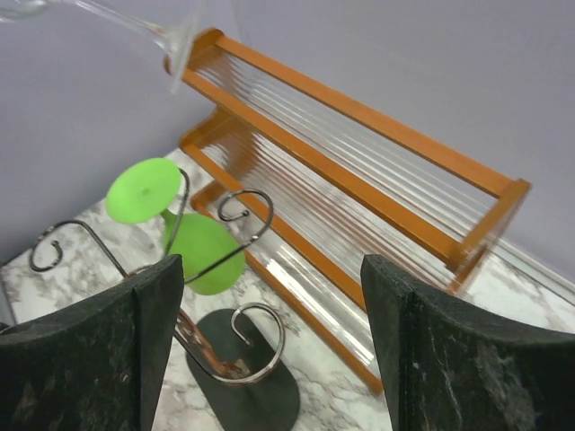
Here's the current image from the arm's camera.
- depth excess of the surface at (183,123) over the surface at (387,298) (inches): 31
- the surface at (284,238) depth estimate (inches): 19
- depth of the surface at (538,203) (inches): 20
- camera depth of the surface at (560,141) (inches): 17
